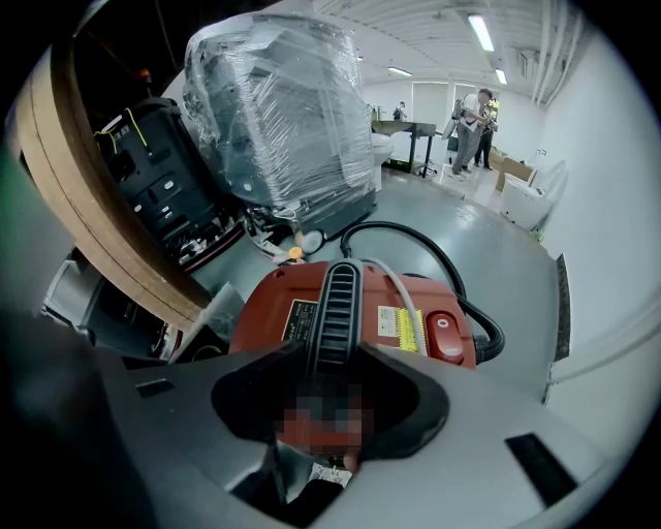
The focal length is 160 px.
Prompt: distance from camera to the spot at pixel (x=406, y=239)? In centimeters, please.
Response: Roughly 80.4 cm.

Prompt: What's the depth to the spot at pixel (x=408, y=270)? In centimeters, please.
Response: Roughly 67.1 cm.

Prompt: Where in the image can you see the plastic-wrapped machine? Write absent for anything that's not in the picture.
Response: (x=278, y=125)

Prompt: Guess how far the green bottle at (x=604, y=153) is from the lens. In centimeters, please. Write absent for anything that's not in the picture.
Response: absent

